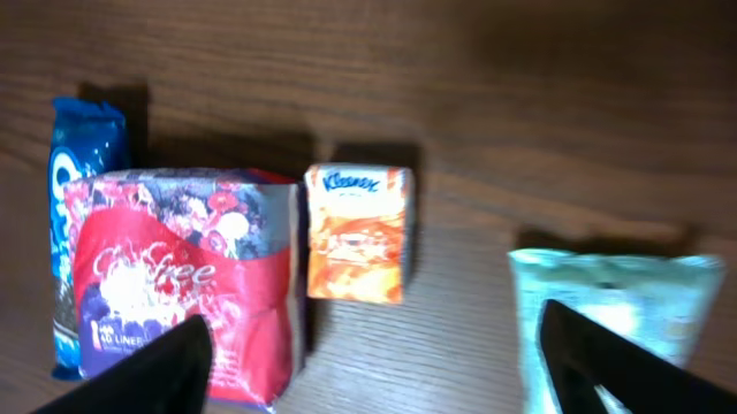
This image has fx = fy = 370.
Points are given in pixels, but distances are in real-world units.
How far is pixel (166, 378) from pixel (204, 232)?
0.114 metres
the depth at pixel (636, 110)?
0.184 metres
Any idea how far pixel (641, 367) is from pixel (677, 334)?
0.148 metres
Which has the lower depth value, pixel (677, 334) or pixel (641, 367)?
pixel (641, 367)
